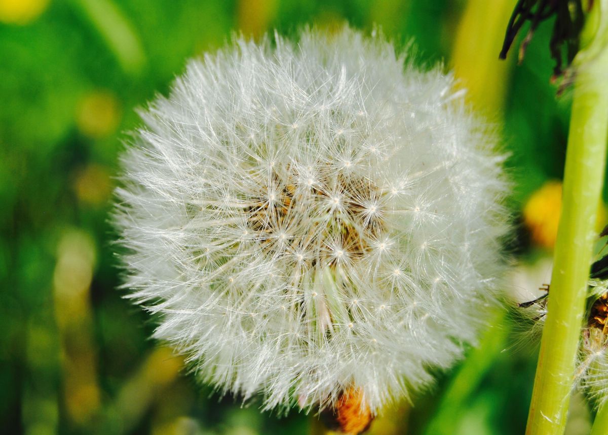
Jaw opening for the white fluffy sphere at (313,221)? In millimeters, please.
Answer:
47
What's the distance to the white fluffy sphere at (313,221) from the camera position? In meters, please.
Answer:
0.095
